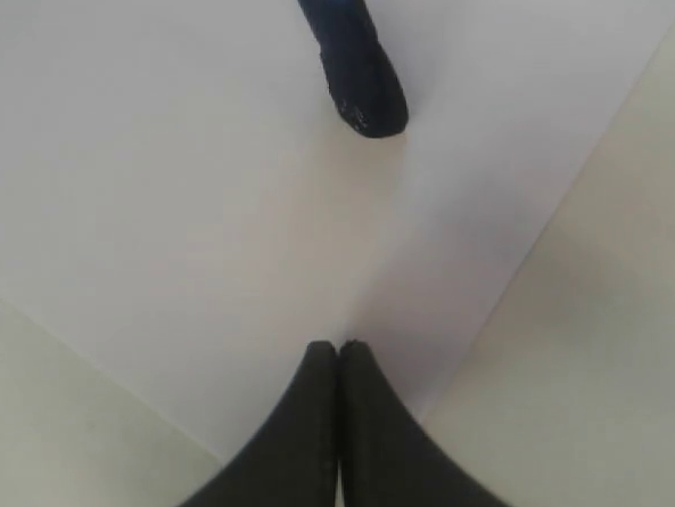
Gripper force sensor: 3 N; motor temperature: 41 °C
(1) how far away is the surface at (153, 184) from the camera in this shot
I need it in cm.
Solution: 14.3cm.
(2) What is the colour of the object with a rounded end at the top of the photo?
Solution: The object is black.
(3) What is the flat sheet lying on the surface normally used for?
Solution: Writing or drawing on
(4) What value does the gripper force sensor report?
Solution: 3 N
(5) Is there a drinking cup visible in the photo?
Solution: No, there is not.
